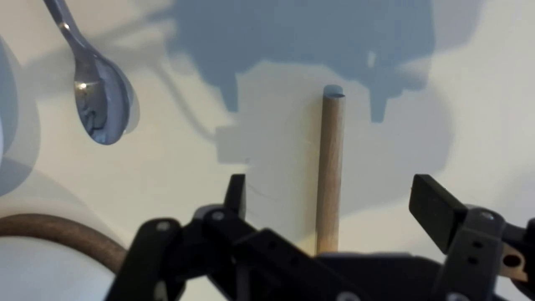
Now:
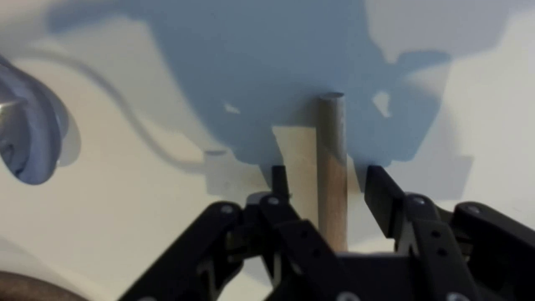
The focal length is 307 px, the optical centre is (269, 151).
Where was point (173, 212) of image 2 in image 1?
[202, 179]
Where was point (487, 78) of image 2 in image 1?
[455, 90]
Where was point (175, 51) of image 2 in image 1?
[219, 52]
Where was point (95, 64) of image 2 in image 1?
[157, 58]
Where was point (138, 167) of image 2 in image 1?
[179, 139]
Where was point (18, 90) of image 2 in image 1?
[101, 73]
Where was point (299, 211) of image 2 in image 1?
[302, 186]
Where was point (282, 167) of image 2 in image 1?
moved
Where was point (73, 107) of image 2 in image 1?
[136, 89]
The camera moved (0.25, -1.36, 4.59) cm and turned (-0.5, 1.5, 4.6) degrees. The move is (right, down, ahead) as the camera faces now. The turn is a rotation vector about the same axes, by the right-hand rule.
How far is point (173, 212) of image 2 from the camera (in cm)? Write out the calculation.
Same point in image 1: (202, 179)
Lens distortion: small
With the camera's turn undone = (202, 179) rotated by (0.5, -1.5, -4.6) degrees = (196, 182)
Disparity in y = 182 - 212 = -30 px
Pixels from centre = 182 - 151 = 31 px
Depth = (focal length × move down - pixels from centre × move ahead) / disparity = (307 × (-1.36) - 31 × 4.59) / (-30) = (-417.52 - 142.29) / (-30) = -559.81 / (-30) = 18.7 cm
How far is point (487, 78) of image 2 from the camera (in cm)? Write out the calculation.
Same point in image 1: (455, 90)
Lens distortion: small
With the camera's turn undone = (455, 90) rotated by (0.5, -1.5, -4.6) degrees = (439, 74)
Disparity in x = 439 - 487 = -48 px
Pixels from centre = 439 - 269 = 170 px
Depth = (focal length × move right - pixels from centre × move ahead) / disparity = (307 × 0.25 - 170 × 4.59) / (-48) = (76.75 - 780.3) / (-48) = -703.55 / (-48) = 14.7 cm
